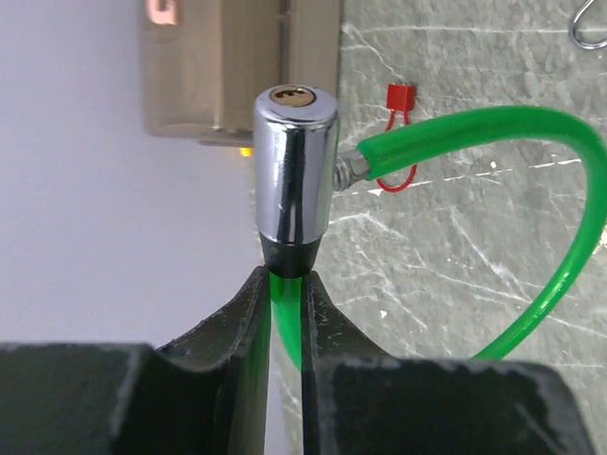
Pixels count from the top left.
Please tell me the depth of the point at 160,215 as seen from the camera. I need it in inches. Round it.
Estimated at 26 in.
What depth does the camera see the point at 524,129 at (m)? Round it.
Looks like 0.14 m.
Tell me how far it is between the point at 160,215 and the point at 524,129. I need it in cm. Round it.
About 60 cm.
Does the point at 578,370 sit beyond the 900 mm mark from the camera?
no
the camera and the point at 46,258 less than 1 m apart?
yes
